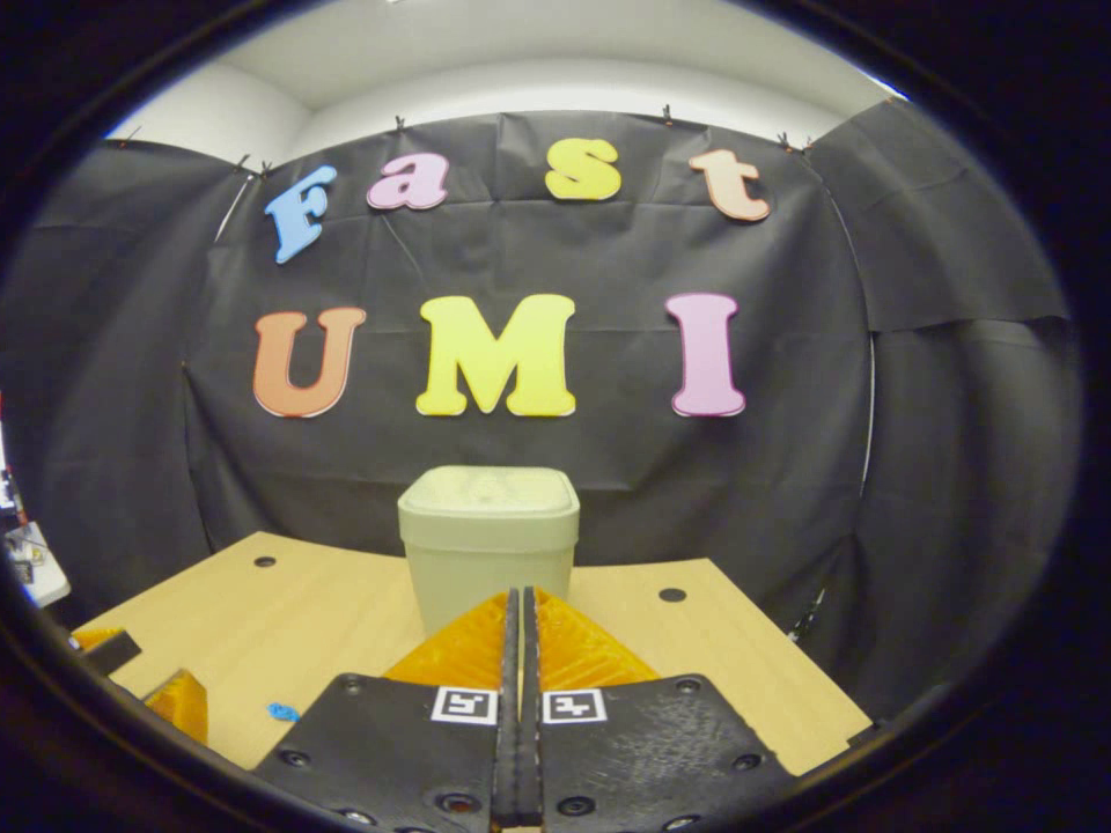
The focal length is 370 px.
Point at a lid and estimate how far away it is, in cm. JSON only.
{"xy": [488, 492], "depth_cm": 42.1}
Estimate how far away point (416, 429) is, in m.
0.774
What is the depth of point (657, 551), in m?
0.766
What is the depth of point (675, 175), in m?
0.661
